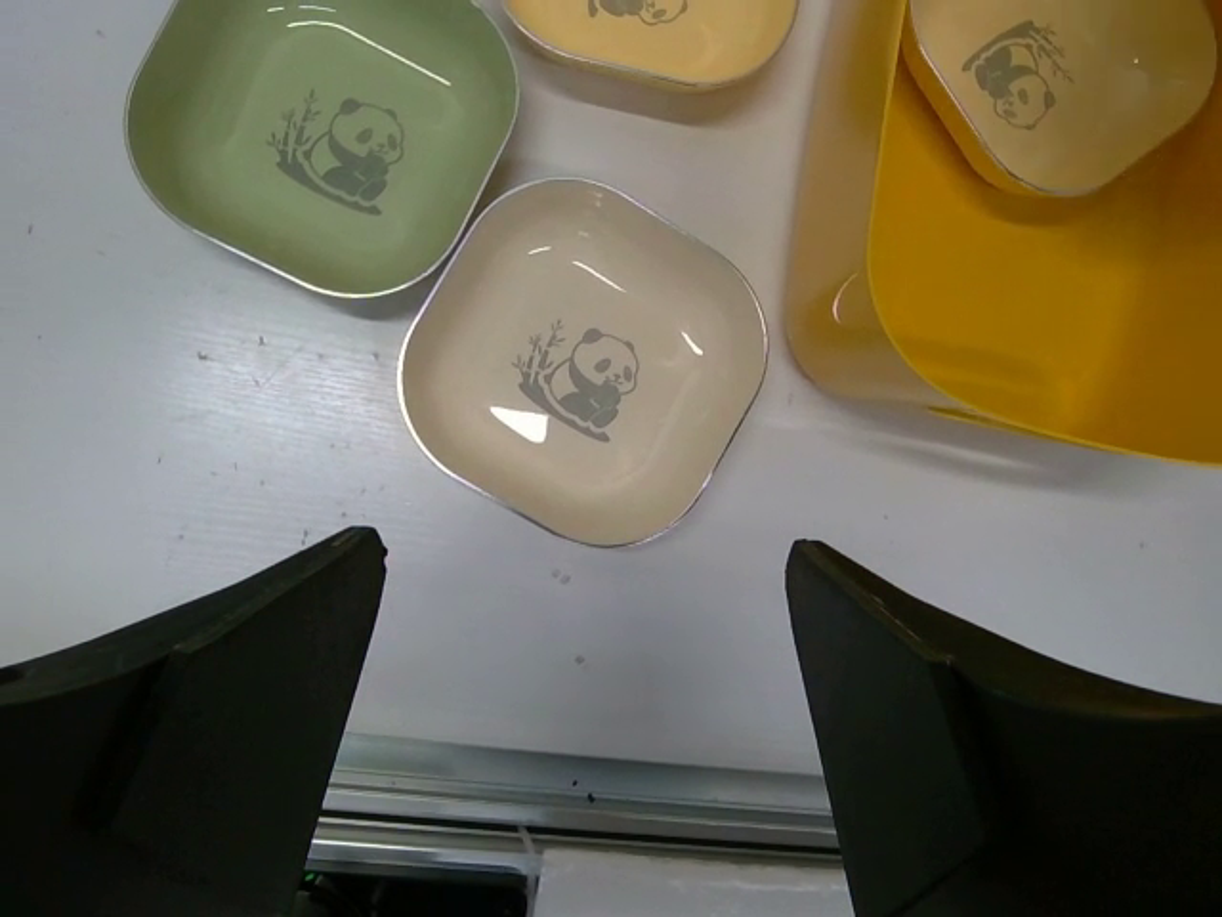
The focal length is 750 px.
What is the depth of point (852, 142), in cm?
31.1
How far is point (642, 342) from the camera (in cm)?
35.9
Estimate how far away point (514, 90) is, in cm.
32.2
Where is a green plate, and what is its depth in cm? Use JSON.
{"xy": [325, 138], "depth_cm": 34.0}
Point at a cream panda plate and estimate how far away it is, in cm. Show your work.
Position in the image: (583, 363)
Edges: (441, 278), (725, 446)
Size in pixels = √((725 - 441)² + (446 - 278)²) = 330 px
True size ≈ 15.3 cm
Distance from the camera = focal length · true size / size in pixels = 750 · 15.3 / 330 = 34.8 cm
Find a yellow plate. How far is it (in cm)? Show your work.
Position in the image: (694, 46)
Edges: (539, 45), (779, 45)
Size in pixels = 779 - 539 = 240 px
True size ≈ 11.0 cm
Distance from the camera = focal length · true size / size in pixels = 750 · 11.0 / 240 = 34.4 cm
